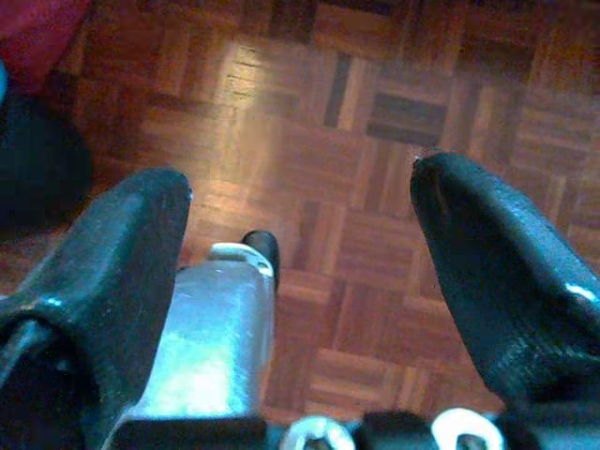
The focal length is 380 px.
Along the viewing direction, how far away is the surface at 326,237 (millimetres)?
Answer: ~651 mm
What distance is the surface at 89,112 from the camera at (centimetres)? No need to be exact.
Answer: ~64 cm
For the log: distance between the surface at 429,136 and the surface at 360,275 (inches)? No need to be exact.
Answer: ~10 in
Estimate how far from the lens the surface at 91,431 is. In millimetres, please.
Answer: ~62 mm
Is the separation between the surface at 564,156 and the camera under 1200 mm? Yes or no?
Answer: yes
